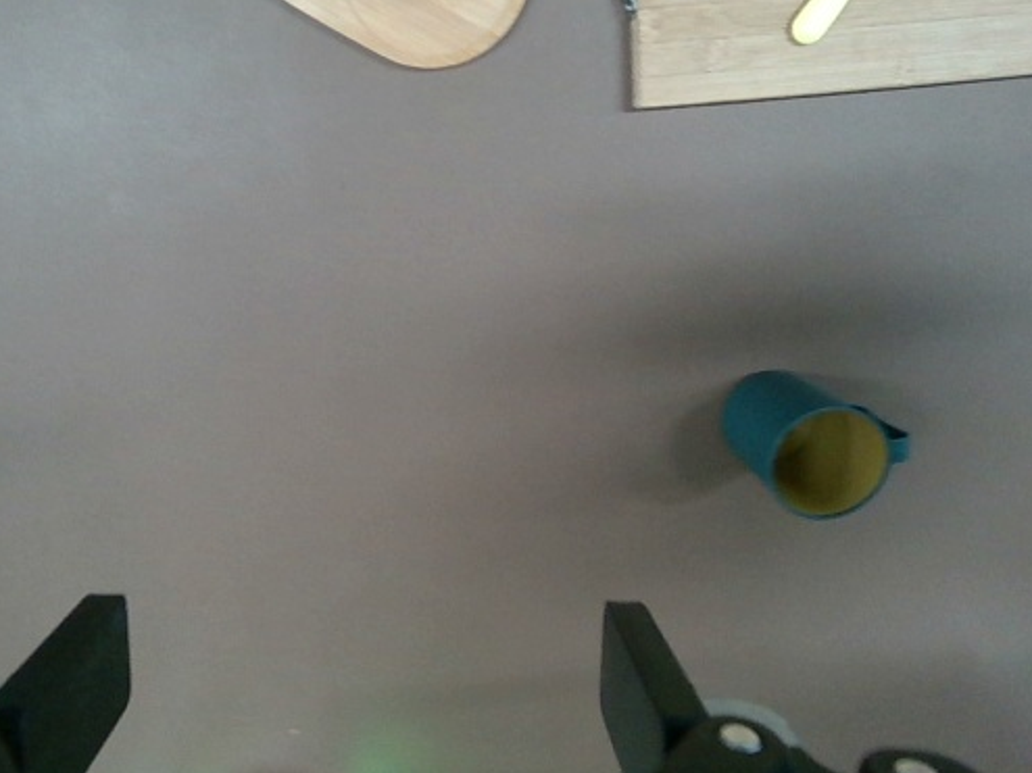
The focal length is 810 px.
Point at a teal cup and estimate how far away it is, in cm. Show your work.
Pixel: (820, 451)
Edge pixels: (726, 401), (879, 489)
Apparent size = √((879 − 726)² + (489 − 401)²) = 177 px
Physical size ≈ 11.9 cm
Distance = focal length × physical size ÷ apparent size = 810 × 11.9 ÷ 177 = 54.5 cm
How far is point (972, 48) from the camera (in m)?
0.553
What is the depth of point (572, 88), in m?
0.570
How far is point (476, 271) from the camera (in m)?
0.599
